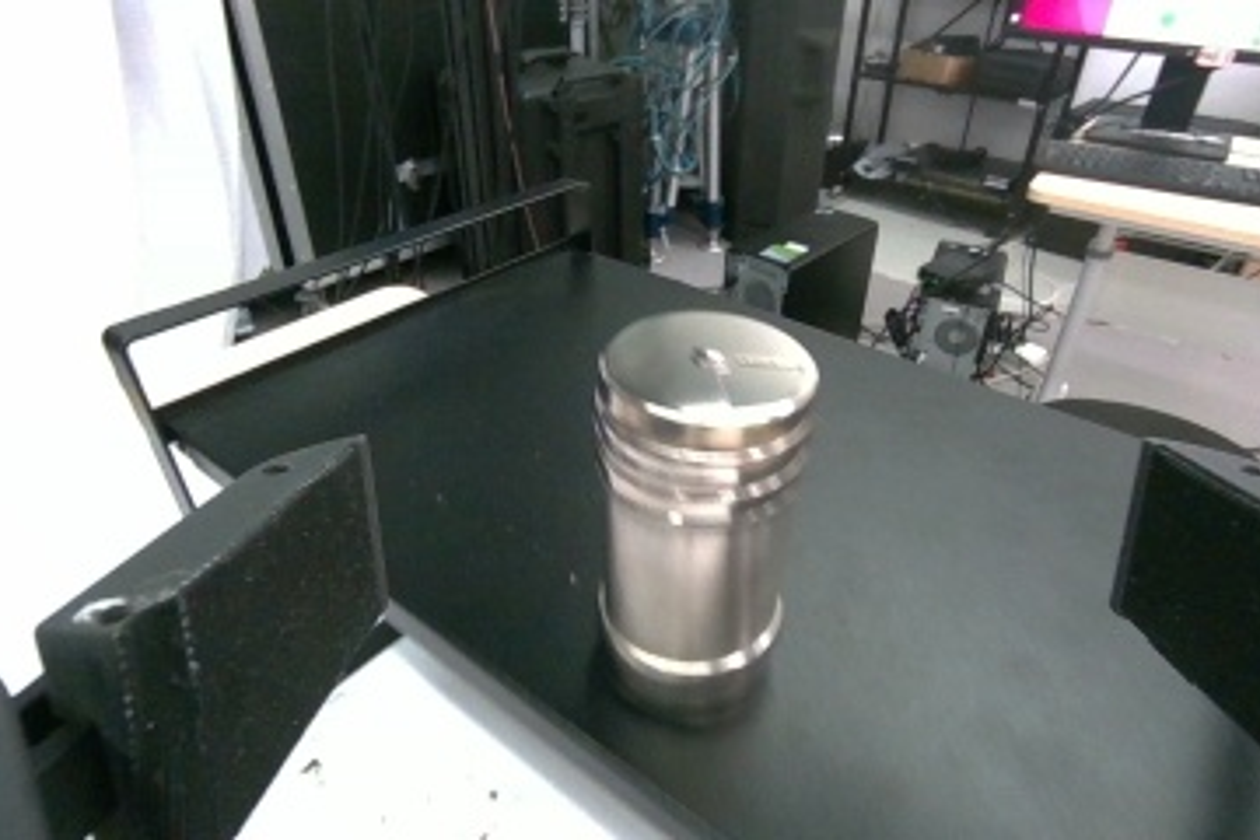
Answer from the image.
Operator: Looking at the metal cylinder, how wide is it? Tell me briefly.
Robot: Probably around 34 millimetres.
